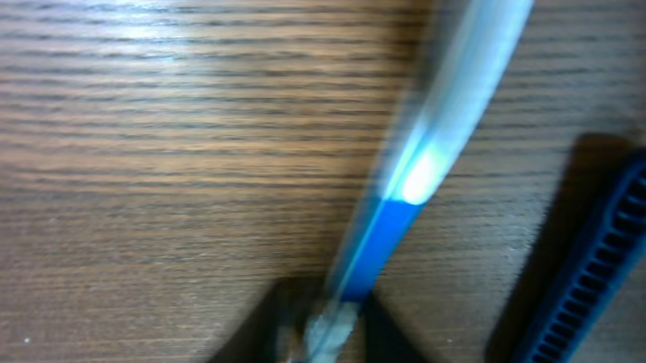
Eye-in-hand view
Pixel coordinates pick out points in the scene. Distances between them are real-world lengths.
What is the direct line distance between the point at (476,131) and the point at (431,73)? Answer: ~0.7 inches
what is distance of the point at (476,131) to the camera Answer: ~3.0 inches
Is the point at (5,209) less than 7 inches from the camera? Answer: yes
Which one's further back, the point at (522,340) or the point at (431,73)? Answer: the point at (522,340)
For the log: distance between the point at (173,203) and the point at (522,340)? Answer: ~4.4 inches
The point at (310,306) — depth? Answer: ~3.9 inches
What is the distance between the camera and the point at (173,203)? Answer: ~3.3 inches
